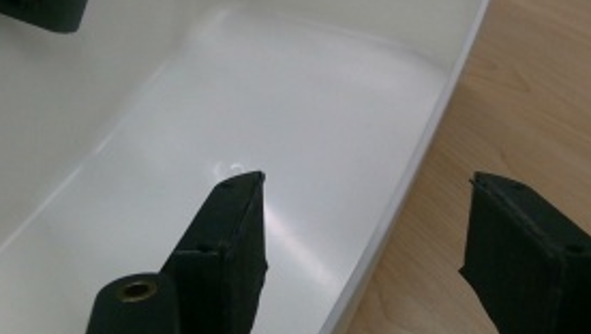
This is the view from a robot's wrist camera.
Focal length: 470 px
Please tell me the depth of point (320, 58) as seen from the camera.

301 millimeters

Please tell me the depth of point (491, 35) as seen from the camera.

300 millimeters

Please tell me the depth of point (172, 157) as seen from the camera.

270 millimeters

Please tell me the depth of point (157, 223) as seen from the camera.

247 millimeters

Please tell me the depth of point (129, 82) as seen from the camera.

295 millimeters

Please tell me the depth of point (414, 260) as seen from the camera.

219 millimeters

